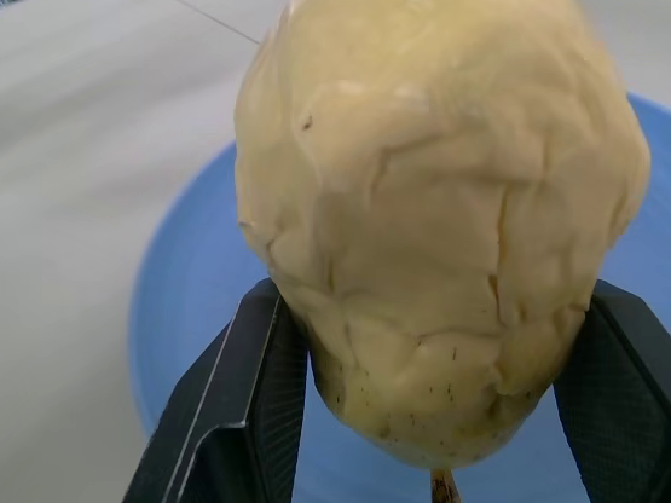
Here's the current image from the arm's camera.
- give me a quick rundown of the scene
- A lumpy, pale yellow object with creases and small dark specks sits between the black gripper fingers, with a thin brown bit sticking out at its lower end. Behind it is a round blue plate-like surface on a whitish tabletop.
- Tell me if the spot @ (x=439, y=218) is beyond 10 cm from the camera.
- no
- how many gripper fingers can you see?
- Two gripper fingers are visible.
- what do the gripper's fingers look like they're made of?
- They look like black plastic or rubber.
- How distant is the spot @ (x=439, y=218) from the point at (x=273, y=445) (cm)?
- 3.8 cm
